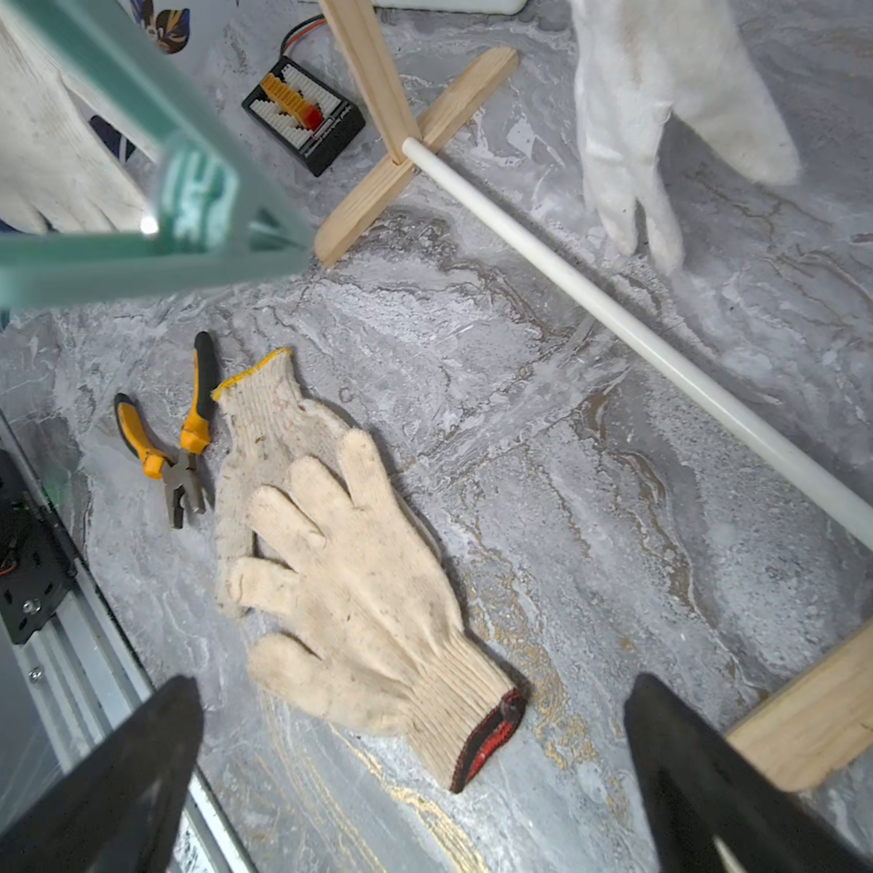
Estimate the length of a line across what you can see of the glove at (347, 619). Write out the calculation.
Real size ≈ 20.9 cm
Edge pixels: (269, 486), (444, 783)
Apparent size = √((444 − 269)² + (783 − 486)²) = 345 px
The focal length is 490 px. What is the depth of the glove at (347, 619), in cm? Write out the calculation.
Depth = focal length × real size / apparent size = 490 × 20.9 / 345 = 29.7 cm
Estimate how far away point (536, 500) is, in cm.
29.9
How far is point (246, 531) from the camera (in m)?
0.367
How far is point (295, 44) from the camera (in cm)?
53.8
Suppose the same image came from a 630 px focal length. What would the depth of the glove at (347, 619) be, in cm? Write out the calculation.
Depth = focal length × real size / apparent size = 630 × 20.9 / 345 = 38.2 cm
